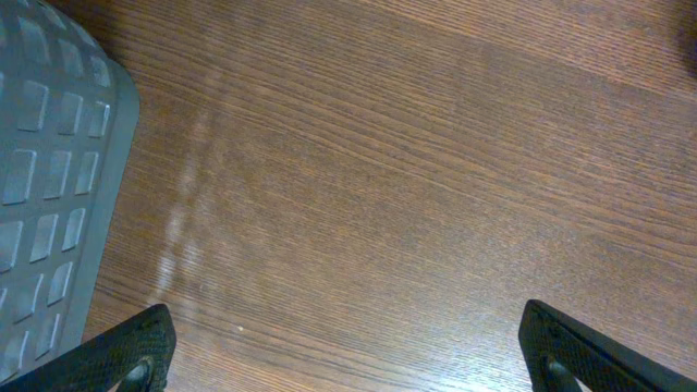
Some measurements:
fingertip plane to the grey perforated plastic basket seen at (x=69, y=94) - 11.7 cm
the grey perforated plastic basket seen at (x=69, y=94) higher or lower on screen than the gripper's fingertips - higher
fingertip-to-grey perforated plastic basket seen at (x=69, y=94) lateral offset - left: 14.6 cm
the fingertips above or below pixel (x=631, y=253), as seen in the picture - below
